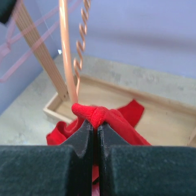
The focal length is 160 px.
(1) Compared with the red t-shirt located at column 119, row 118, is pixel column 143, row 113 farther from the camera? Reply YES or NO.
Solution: YES
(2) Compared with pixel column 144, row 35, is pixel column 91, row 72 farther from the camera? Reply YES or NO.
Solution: YES
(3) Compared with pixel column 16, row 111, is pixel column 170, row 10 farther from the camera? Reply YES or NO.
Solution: NO
